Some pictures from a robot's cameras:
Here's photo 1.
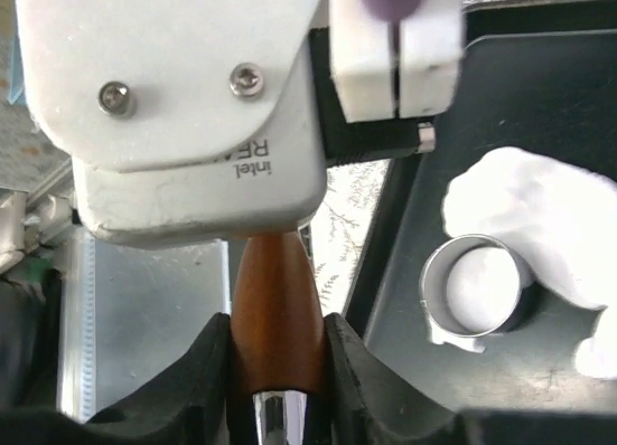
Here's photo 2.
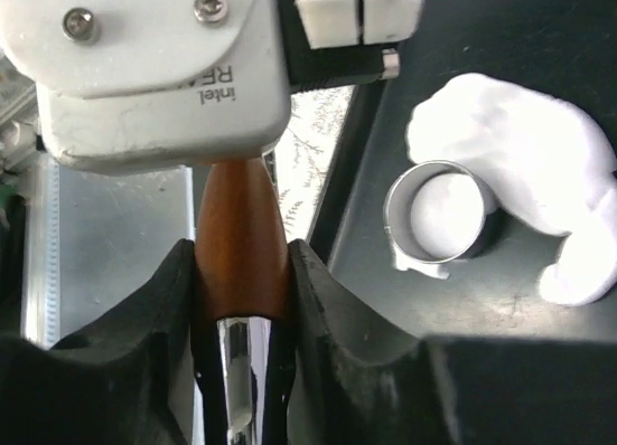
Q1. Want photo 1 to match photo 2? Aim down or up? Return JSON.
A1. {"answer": "down"}

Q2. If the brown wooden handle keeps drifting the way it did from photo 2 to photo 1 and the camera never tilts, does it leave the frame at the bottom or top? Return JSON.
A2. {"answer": "bottom"}

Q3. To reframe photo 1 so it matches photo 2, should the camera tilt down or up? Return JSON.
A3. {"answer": "down"}

